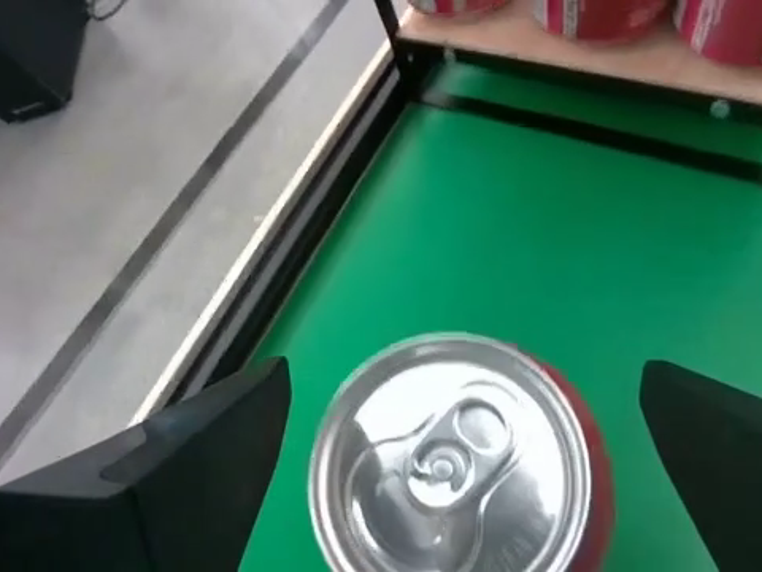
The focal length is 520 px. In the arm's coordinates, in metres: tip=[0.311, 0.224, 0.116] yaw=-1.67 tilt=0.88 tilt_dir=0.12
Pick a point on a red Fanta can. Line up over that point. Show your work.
Red Fanta can: at (454, 461)
Spot straight below the gripper: (485, 412)
Error right in the picture ≈ -0.009 m
Error up in the picture ≈ -0.011 m
Picture right, in the arm's axes = (cos(yaw), sin(yaw)) = (cos(-1.67), sin(-1.67)) = (-0.099, -0.995)
Picture up, in the arm's axes = (-sin(yaw), cos(yaw)) = (0.995, -0.099)
Move = error right × picture right + error up × picture up = -0.009 × (-0.099, -0.995) + (-0.011) × (0.995, -0.099) = (-0.010, 0.010) m
New position = tip + move = (0.311, 0.224) + (-0.010, 0.010) = (0.301, 0.234) m
Length of the move = √((-0.010)² + 0.010²) = 0.014 m
Lined up before the move (within 0.02 m)? 0.014 < 0.02, so yes
